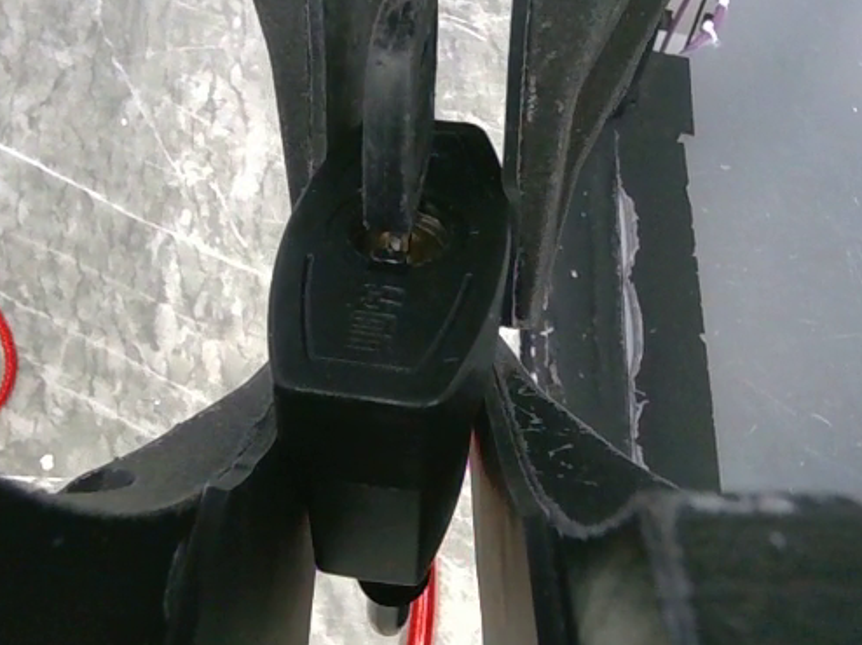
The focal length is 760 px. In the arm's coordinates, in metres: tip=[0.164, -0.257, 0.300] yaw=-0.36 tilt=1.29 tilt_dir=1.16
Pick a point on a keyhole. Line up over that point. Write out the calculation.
Keyhole: pixel (400, 239)
Going straight down, the gripper lands at: (405, 344)
Error right in the picture ≈ -0.008 m
Error up in the picture ≈ -0.004 m
Picture right, in the arm's axes = (cos(yaw), sin(yaw)) = (cos(-0.36), sin(-0.36)) = (0.936, -0.352)
Picture up, in the arm's axes = (-sin(yaw), cos(yaw)) = (0.352, 0.936)
Move = error right * picture right + error up * picture up = -0.008 * (0.936, -0.352) + (-0.004) * (0.352, 0.936) = (-0.009, -0.001) m
Target = tip + move = (0.164, -0.257) + (-0.009, -0.001) = (0.155, -0.258) m
Distance to move = sqrt((-0.009)^2 + (-0.001)^2) = 0.009 m
Lined up before the move (within 0.02 m)? 0.009 < 0.02, so yes
